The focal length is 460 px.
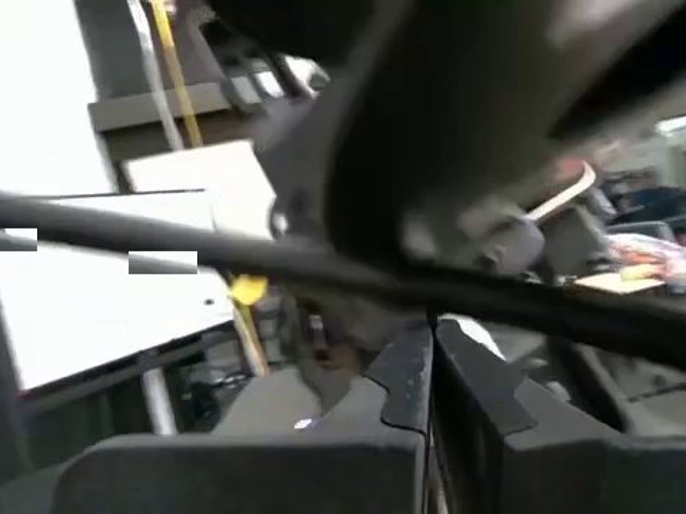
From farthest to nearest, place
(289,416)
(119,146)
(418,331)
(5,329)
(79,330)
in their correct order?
(119,146) → (79,330) → (5,329) → (289,416) → (418,331)

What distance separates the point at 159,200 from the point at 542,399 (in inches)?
116.34

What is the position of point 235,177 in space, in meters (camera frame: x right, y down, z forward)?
(-0.709, -0.528, 3.161)

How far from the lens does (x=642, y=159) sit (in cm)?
337.4

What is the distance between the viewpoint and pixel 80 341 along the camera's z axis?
2.433 m

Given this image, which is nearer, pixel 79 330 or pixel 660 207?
pixel 79 330

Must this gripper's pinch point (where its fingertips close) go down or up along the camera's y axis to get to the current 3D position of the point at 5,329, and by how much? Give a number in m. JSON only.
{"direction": "down", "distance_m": 0.297}

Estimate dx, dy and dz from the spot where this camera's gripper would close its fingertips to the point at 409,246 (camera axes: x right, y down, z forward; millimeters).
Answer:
(-5, -21, 5)

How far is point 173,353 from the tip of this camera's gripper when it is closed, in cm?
301.4

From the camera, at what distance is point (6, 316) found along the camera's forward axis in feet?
7.126

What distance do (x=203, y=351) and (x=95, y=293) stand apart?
0.874 metres

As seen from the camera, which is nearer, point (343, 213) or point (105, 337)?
point (343, 213)

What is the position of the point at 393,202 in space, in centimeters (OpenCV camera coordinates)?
(1.2, -1.3, 10.6)

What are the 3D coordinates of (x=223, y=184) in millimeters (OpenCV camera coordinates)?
(-786, -481, 3171)

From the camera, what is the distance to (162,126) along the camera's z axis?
125.07 inches

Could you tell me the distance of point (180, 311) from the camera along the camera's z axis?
9.618 ft

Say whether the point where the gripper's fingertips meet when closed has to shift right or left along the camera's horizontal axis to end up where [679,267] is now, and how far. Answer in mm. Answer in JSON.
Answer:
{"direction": "right", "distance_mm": 1393}

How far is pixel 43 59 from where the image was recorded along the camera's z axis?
9.661ft

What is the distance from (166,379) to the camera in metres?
3.041

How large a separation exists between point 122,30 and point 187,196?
1.215 meters

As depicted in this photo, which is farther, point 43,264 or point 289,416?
point 43,264

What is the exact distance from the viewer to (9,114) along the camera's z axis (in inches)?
106.61

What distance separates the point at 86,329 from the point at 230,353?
1.022m

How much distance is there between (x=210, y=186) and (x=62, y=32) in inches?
51.38

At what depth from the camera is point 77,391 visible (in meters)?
2.382

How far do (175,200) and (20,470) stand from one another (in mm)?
1519

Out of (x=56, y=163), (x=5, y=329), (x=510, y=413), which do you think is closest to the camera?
(x=510, y=413)
